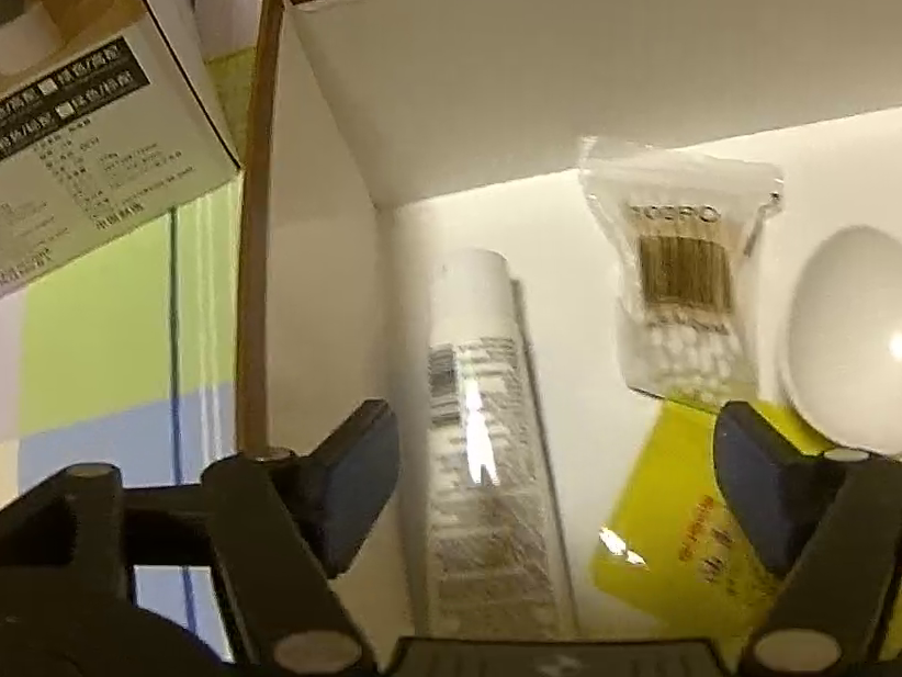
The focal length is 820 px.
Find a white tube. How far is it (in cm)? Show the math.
Pixel: (492, 432)
Edges: (423, 458), (542, 438)
Apparent size = √((542 - 423)² + (458 - 438)²) = 121 px
True size ≈ 3.6 cm
Depth = focal length × true size / apparent size = 820 × 3.6 / 121 = 24.4 cm
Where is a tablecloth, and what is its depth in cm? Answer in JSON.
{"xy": [80, 356], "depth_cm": 27.8}
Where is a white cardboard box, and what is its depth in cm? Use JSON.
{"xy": [311, 136], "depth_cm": 22.7}
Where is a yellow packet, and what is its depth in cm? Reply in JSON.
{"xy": [673, 531], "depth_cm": 20.9}
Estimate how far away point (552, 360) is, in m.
0.27
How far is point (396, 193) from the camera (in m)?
0.30
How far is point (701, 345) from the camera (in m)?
0.24
